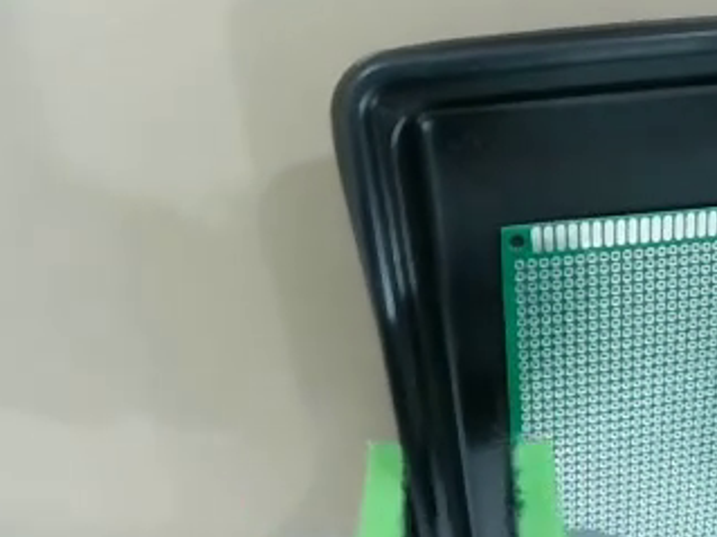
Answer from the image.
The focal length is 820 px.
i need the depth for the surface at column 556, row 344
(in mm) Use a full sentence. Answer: The estimated depth of the surface at column 556, row 344 from the camera is 167 millimeters.
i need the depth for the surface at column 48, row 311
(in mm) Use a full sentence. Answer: The estimated depth of the surface at column 48, row 311 from the camera is 168 millimeters.
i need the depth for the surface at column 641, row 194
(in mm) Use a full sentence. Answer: The estimated depth of the surface at column 641, row 194 from the camera is 156 millimeters.
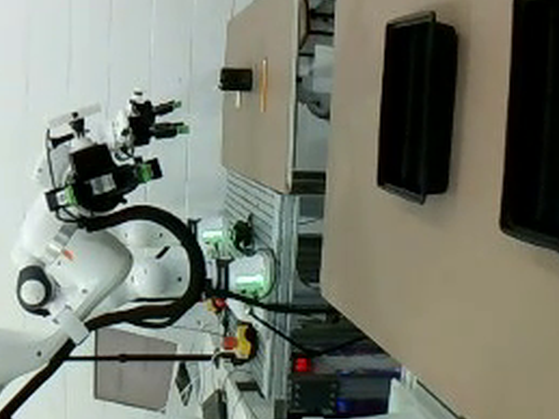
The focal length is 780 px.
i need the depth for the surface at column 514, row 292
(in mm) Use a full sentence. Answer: The estimated depth of the surface at column 514, row 292 from the camera is 628 millimeters.
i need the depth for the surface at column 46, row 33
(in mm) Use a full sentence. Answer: The estimated depth of the surface at column 46, row 33 from the camera is 3218 millimeters.
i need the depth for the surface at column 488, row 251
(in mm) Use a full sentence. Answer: The estimated depth of the surface at column 488, row 251 from the camera is 672 millimeters.
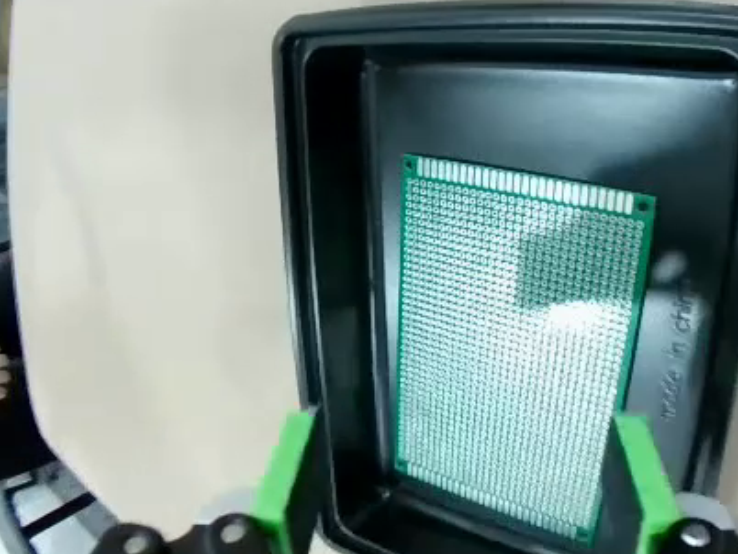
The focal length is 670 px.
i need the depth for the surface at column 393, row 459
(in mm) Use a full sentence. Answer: The estimated depth of the surface at column 393, row 459 from the camera is 244 millimeters.
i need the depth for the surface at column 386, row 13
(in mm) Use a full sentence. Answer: The estimated depth of the surface at column 386, row 13 from the camera is 156 millimeters.
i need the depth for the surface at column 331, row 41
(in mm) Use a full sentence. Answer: The estimated depth of the surface at column 331, row 41 from the camera is 173 millimeters.
